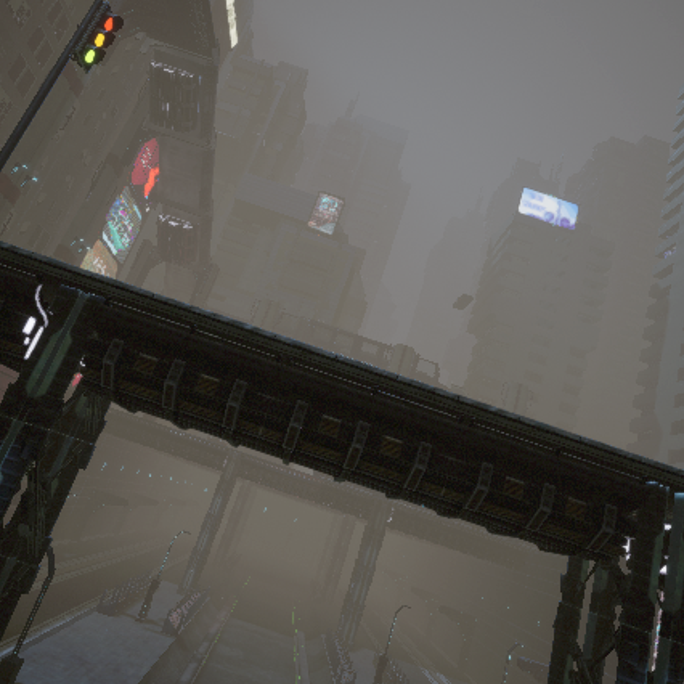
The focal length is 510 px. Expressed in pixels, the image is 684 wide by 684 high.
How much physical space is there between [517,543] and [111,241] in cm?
5223

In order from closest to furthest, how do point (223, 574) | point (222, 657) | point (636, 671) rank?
point (636, 671) < point (222, 657) < point (223, 574)

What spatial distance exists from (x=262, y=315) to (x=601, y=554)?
50.9m

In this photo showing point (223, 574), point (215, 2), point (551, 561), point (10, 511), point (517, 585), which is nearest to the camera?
point (10, 511)

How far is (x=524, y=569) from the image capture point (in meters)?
43.4

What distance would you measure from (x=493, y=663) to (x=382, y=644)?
1026 centimetres

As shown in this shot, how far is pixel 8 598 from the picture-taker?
454 inches

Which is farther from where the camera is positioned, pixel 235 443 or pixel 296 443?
pixel 235 443

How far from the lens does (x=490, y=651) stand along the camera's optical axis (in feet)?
145

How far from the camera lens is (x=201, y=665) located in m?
29.6

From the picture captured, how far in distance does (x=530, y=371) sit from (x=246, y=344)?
236 feet

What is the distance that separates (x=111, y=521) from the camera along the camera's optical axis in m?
58.0

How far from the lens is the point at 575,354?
258 feet

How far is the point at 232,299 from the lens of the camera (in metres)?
77.7

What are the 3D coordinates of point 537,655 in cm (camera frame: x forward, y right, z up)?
(3716, 1423, -2305)

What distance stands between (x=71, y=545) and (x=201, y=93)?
40.6m

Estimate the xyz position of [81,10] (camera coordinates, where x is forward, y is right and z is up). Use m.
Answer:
(45.69, -22.99, 29.03)

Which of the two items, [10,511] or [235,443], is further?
[10,511]

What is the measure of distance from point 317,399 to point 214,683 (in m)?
25.8

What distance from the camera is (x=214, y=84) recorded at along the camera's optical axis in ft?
137

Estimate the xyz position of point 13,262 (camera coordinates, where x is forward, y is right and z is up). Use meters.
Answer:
(11.08, -7.13, 1.70)

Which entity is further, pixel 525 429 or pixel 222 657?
pixel 222 657

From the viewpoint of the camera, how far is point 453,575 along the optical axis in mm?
59582
